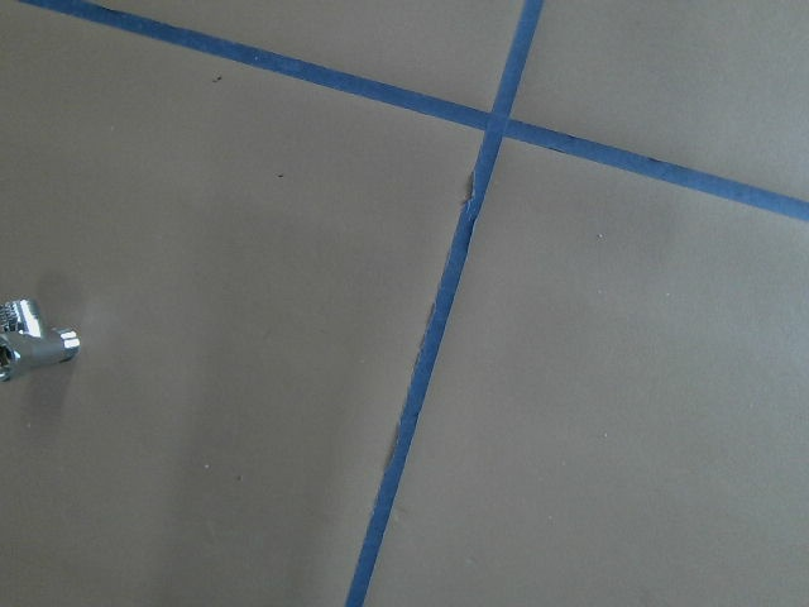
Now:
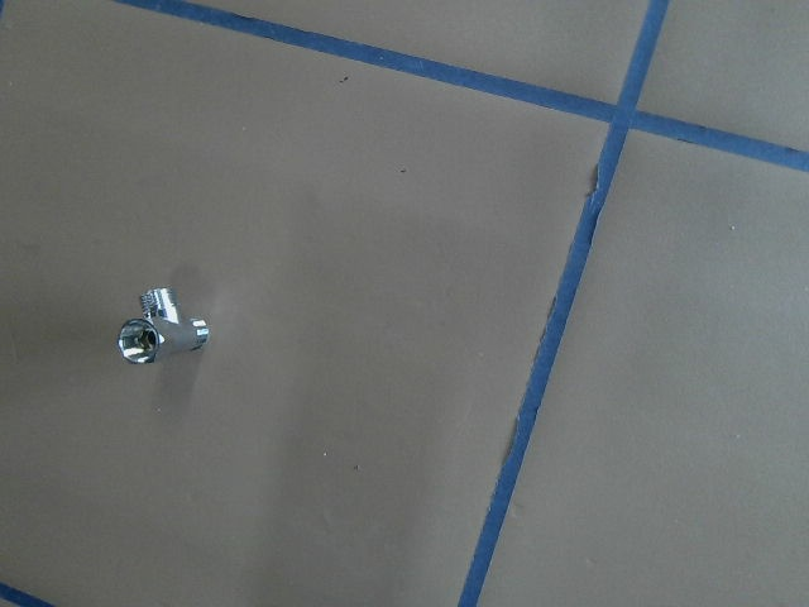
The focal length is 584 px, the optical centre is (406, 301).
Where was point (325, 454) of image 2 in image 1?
[206, 466]
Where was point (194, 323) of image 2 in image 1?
[61, 334]
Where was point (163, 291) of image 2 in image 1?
[23, 303]
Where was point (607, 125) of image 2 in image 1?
[482, 133]
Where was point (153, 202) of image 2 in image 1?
[15, 206]
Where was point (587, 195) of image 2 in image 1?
[463, 202]
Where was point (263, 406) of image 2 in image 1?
[140, 419]
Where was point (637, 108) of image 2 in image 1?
[511, 116]
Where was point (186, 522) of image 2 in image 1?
[62, 540]
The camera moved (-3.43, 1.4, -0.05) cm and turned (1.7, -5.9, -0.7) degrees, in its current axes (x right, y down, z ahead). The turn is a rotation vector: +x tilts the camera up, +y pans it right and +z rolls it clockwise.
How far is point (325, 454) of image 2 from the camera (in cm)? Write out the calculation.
Match in image 1: (206, 466)
Lens distortion: small
Corrected for the turn = (206, 466) rotated by (-1.7, 5.9, 0.7) degrees = (268, 478)
Shift in x = 268 - 325 = -57 px
Pixels from centre = 268 - 406 = -138 px
Depth = (focal length × move right - pixels from centre × move ahead) / shift = (584 × (-3.43) - (-138) × (-0.05)) / (-57) = (-2003.12 - 6.9) / (-57) = -2010.02 / (-57) = 35.3 cm
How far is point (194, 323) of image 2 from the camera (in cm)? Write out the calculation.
Match in image 1: (61, 334)
Lens distortion: small
Corrected for the turn = (61, 334) rotated by (-1.7, 5.9, 0.7) degrees = (137, 346)
Shift in x = 137 - 194 = -57 px
Pixels from centre = 137 - 406 = -269 px
Depth = (focal length × move right - pixels from centre × move ahead) / shift = (584 × (-3.43) - (-269) × (-0.05)) / (-57) = (-2003.12 - 13.45) / (-57) = -2016.57 / (-57) = 35.4 cm
